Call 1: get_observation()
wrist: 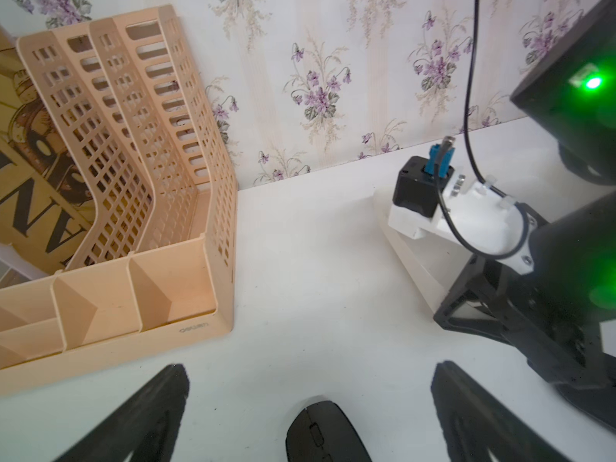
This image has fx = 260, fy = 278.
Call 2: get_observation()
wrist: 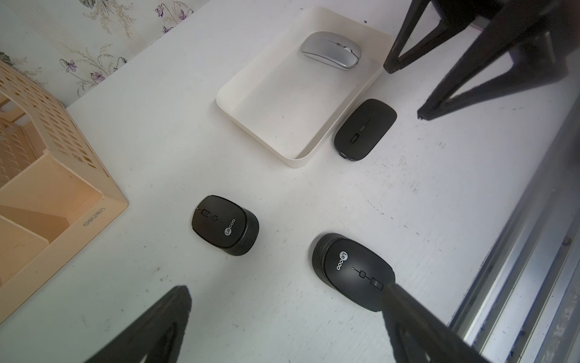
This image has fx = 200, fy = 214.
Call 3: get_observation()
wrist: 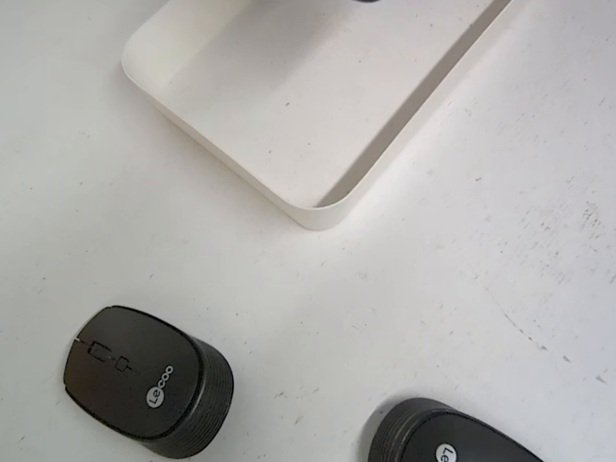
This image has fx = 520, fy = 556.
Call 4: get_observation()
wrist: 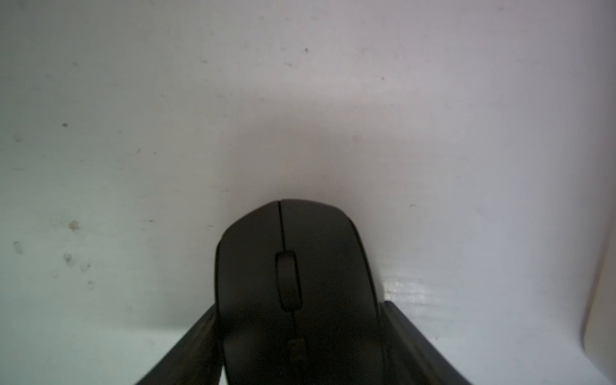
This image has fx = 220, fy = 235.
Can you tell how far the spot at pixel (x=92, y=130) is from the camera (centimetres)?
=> Roughly 8.6 cm
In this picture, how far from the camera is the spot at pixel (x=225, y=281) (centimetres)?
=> Roughly 7.4 cm
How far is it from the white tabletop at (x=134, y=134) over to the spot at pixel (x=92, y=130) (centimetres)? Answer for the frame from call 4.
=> Roughly 1.6 cm
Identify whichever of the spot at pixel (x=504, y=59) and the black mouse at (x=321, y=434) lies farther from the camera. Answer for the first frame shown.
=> The spot at pixel (x=504, y=59)
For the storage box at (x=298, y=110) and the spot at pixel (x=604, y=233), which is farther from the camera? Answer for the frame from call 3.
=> The storage box at (x=298, y=110)
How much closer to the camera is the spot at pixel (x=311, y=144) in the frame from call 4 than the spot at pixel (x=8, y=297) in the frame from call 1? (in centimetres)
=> 20.0 cm
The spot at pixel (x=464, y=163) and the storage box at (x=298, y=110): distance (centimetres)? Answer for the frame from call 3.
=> Roughly 11.6 cm
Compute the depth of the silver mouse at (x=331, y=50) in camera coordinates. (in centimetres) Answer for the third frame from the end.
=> Roughly 37.3 cm
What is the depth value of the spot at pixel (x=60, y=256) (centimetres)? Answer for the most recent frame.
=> Roughly 9.5 cm
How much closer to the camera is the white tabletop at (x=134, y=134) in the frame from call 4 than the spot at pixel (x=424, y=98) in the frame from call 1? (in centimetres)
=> 41.8 cm
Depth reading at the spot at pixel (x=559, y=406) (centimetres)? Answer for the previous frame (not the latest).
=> Roughly 26.9 cm
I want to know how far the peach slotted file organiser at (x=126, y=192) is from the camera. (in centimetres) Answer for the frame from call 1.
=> Roughly 42.9 cm
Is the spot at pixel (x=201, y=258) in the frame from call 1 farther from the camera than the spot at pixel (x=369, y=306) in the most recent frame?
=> Yes
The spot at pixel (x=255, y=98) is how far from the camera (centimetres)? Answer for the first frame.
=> Roughly 45.8 cm
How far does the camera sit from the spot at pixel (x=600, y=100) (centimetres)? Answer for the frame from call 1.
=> Roughly 9.5 cm
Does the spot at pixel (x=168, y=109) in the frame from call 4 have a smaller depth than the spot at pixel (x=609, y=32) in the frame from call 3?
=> Yes
